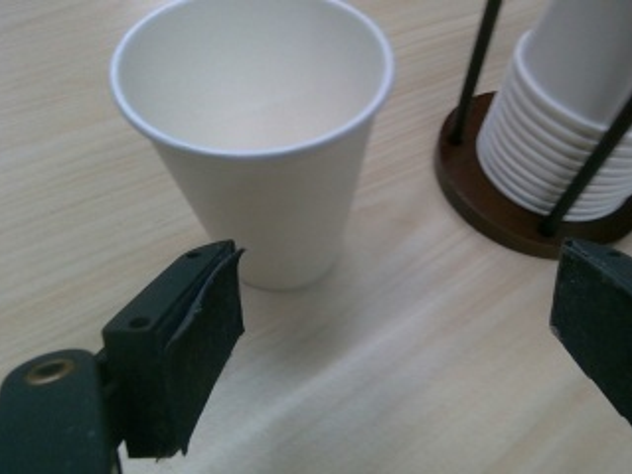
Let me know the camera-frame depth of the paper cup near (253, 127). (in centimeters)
About 16.8 cm.
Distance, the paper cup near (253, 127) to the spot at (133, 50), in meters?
About 0.053 m.
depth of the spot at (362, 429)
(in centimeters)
About 15.0 cm.
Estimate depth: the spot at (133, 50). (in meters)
About 0.124 m.
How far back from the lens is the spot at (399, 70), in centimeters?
About 26.4 cm.
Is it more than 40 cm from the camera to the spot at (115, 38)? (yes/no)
No.
